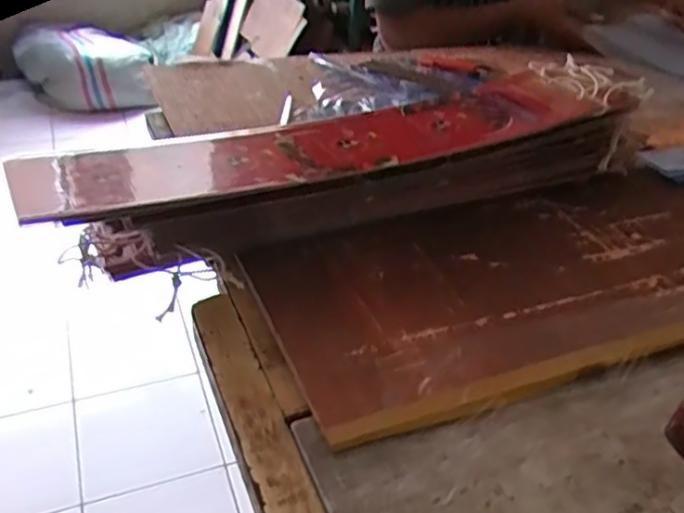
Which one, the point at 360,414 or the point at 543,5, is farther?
the point at 543,5

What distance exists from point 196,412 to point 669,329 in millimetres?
1346

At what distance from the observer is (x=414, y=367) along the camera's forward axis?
48.3 cm

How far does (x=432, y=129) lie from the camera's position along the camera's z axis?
0.65m

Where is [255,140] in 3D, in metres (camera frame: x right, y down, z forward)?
(-0.080, -0.108, 0.606)

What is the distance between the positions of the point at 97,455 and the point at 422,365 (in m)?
1.35

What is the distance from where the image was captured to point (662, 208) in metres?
0.72

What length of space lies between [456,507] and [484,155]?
371 mm

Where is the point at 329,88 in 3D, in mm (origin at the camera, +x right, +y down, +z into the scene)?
(-19, -252, 971)

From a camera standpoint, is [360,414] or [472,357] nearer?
[360,414]

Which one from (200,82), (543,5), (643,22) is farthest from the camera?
(543,5)

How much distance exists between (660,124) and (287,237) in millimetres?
633

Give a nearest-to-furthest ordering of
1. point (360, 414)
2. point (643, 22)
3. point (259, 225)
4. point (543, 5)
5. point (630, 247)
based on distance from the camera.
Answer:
point (360, 414) → point (259, 225) → point (630, 247) → point (643, 22) → point (543, 5)

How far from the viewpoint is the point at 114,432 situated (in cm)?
162.7

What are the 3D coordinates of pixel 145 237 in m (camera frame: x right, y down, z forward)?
(-0.162, -0.015, 0.537)

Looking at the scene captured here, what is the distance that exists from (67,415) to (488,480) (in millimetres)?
1432

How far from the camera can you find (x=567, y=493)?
41.7 cm

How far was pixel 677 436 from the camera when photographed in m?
0.36

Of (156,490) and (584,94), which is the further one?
(156,490)

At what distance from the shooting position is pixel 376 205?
2.042 ft

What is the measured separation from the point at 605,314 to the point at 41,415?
1453 mm

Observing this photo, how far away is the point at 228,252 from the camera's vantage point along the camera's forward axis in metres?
0.58

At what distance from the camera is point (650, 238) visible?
0.66 metres
